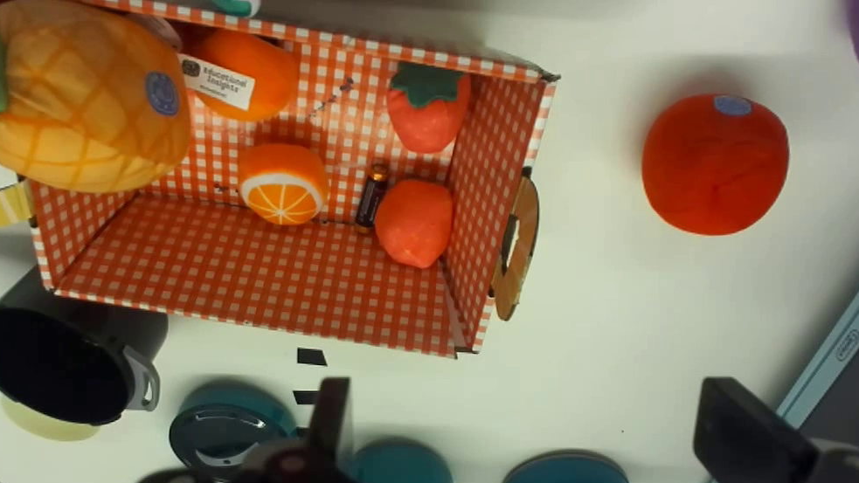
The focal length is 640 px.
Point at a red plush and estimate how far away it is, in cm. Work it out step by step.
Location: (718, 149)
Edges: (715, 94), (715, 234)
Apparent size = 234 - 94 = 140 px
True size: about 7.8 cm
Distance = focal length * true size / apparent size = 640 * 7.8 / 140 = 35.7 cm
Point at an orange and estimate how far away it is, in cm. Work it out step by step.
Location: (283, 177)
Edges: (239, 184), (329, 184)
Apparent size = 329 - 239 = 90 px
True size: about 5.5 cm
Distance = focal length * true size / apparent size = 640 * 5.5 / 90 = 39.1 cm
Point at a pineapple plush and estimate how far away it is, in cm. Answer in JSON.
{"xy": [58, 79], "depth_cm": 25.4}
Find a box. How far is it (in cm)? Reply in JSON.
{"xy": [162, 247], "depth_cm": 41.4}
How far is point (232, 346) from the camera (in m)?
0.545
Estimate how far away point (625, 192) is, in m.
0.432
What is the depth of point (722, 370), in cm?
53.1
